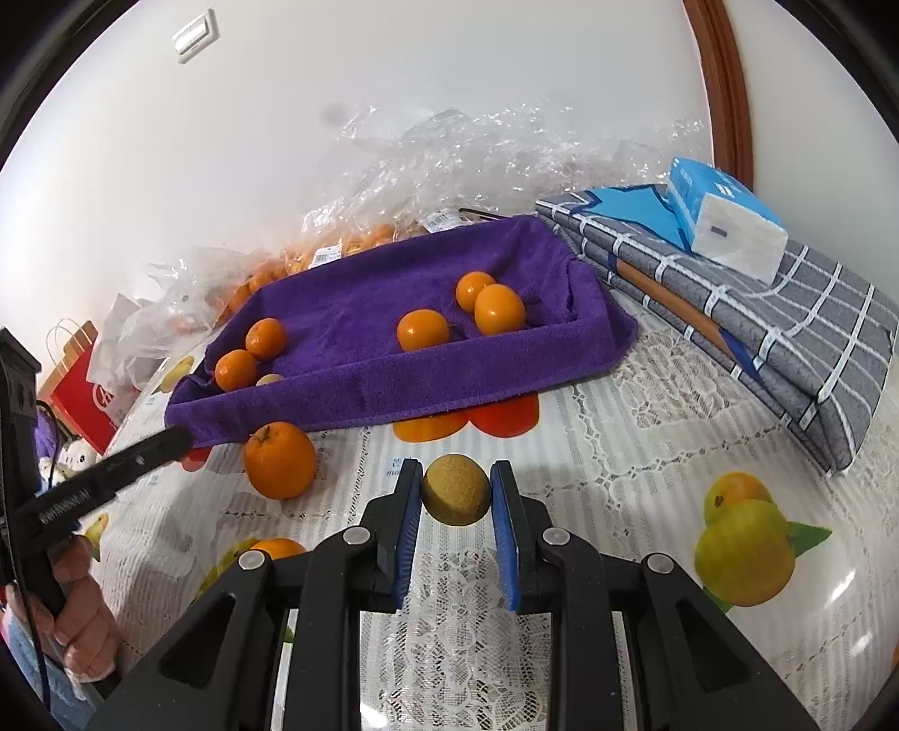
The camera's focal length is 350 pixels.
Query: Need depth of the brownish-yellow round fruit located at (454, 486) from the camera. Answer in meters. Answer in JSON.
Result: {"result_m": 0.104}
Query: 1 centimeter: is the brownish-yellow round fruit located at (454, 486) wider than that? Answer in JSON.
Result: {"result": true}
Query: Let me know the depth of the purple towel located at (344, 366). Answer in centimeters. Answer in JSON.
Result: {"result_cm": 18.6}
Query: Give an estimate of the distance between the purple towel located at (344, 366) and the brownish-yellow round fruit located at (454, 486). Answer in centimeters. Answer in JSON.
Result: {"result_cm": 11.0}
